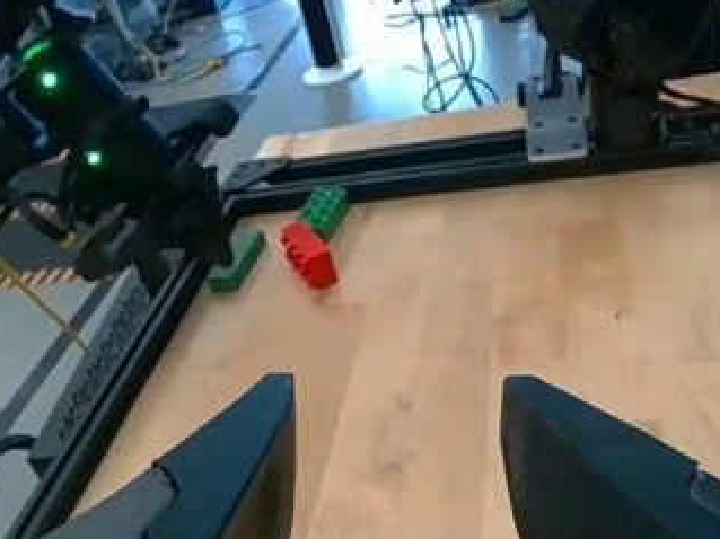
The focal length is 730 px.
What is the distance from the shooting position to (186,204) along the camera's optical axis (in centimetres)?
54.3

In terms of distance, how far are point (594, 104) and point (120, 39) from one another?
4.19 meters

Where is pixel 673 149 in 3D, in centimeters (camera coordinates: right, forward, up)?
(25.6, 60.9, 9.7)

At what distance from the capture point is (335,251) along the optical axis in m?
0.63

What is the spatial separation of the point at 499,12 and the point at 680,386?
3.59 metres

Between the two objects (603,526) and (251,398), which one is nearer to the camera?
(603,526)

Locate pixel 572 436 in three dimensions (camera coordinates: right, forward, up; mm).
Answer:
(24, 83, -19)

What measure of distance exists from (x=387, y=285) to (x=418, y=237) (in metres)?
0.07

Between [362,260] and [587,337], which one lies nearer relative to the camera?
[587,337]

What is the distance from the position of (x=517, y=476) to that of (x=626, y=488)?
0.098 feet

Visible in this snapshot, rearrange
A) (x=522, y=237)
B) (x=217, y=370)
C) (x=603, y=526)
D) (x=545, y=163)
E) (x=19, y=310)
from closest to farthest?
(x=603, y=526) < (x=217, y=370) < (x=522, y=237) < (x=545, y=163) < (x=19, y=310)

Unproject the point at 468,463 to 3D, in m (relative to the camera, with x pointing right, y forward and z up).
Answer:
(0.060, 0.410, -0.109)

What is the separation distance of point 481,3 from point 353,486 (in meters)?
3.68

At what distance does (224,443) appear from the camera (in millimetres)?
80

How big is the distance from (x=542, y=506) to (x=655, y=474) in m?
0.02

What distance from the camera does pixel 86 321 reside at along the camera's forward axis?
7.336 feet

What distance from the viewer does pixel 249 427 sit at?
0.09 meters

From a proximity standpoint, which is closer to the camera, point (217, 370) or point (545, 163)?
point (217, 370)

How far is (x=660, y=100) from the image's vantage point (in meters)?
0.61

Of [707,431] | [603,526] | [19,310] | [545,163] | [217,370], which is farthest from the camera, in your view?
[19,310]

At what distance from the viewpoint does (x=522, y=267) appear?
55.0 cm

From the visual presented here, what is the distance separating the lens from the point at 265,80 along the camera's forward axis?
12.135ft

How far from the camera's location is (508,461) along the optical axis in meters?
0.10
